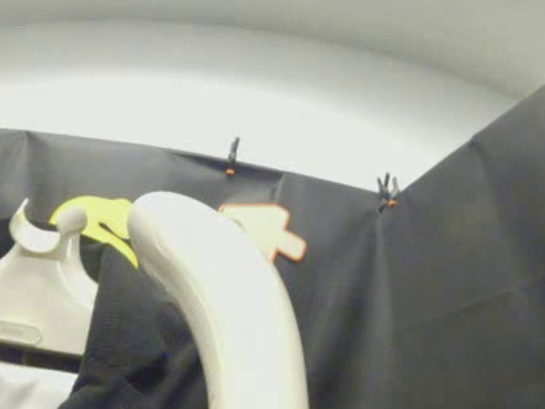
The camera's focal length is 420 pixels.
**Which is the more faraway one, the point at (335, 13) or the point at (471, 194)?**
the point at (335, 13)

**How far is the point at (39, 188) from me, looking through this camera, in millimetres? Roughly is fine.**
757 mm

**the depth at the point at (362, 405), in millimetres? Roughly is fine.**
716 mm

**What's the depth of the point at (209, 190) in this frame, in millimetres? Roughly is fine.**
911 mm

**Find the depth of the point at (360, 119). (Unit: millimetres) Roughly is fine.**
1234 mm

